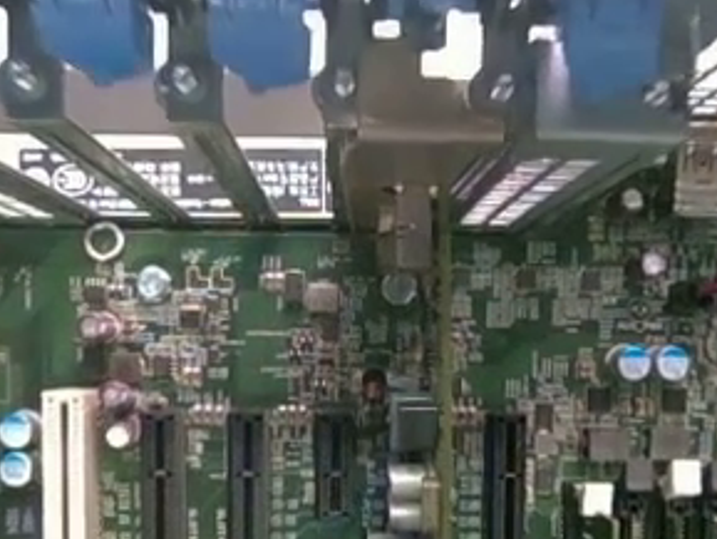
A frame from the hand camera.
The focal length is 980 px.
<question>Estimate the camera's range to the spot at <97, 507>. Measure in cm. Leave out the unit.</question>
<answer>23.0</answer>
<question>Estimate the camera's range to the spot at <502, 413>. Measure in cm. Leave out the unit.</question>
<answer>23.2</answer>
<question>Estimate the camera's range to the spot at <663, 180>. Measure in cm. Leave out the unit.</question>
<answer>23.1</answer>
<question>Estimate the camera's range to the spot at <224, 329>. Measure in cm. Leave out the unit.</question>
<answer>23.6</answer>
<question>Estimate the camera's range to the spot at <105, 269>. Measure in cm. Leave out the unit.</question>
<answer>23.7</answer>
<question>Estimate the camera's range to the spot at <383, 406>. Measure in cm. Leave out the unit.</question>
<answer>23.4</answer>
